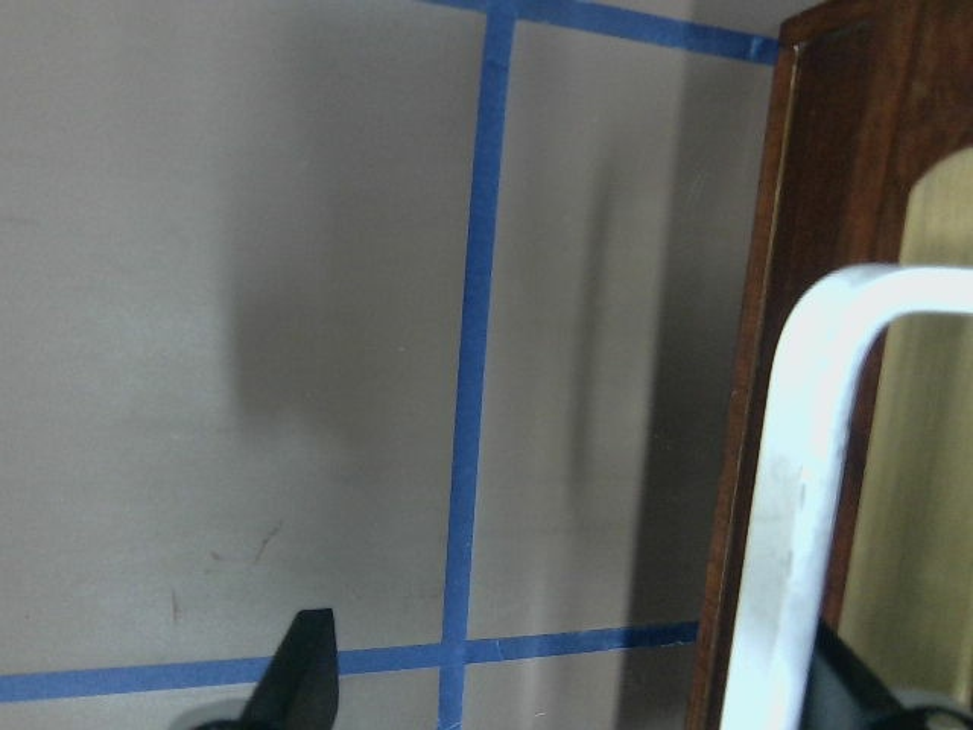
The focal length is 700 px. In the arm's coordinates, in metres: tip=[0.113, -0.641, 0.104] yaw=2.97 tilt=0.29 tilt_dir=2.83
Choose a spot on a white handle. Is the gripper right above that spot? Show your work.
White handle: at (806, 487)
Spot straight below the gripper: (442, 479)
Gap right in the picture ≈ 0.040 m
Gap up in the picture ≈ 0.037 m
Picture right, in the arm's axes = (cos(yaw), sin(yaw)) = (cos(2.97), sin(2.97)) = (-0.985, 0.171)
Picture up, in the arm's axes = (-sin(yaw), cos(yaw)) = (-0.171, -0.985)
Move = gap right · picture right + gap up · picture up = 0.040 · (-0.985, 0.171) + 0.037 · (-0.171, -0.985) = (-0.046, -0.030) m
Goal = tip + move = (0.113, -0.641) + (-0.046, -0.030) = (0.067, -0.671) m
Distance to move = √((-0.046)² + (-0.030)²) = 0.055 m
Lined up (within 0.02 m)? 0.055 ≥ 0.02, so no
